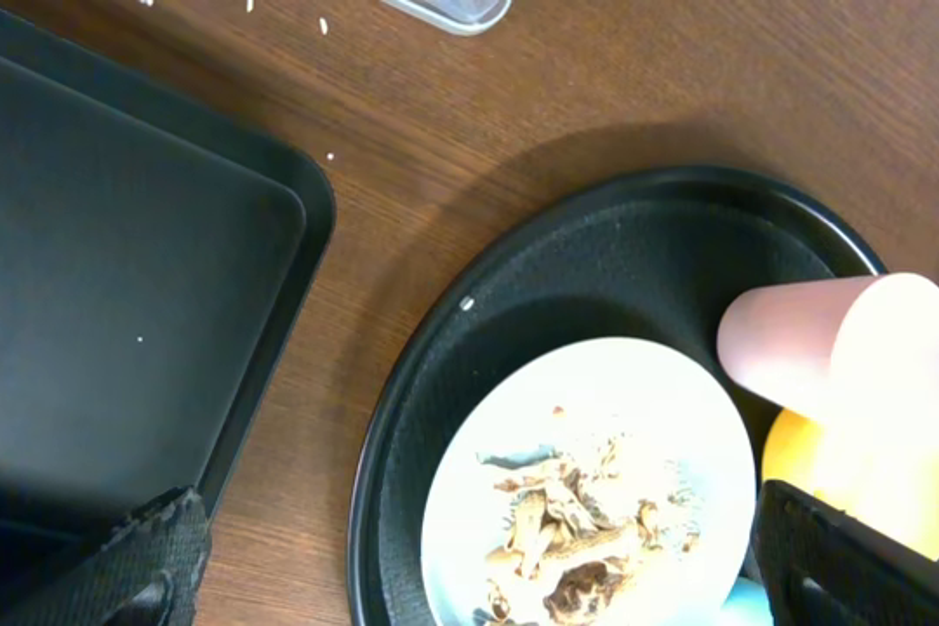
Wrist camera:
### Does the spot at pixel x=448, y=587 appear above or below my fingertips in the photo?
below

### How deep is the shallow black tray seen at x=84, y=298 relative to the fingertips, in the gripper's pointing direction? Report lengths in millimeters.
about 133 mm

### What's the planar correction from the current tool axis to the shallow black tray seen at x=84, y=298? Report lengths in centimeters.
16.0 cm to the left / 2.1 cm down

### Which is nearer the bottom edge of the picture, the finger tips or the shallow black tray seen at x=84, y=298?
the finger tips

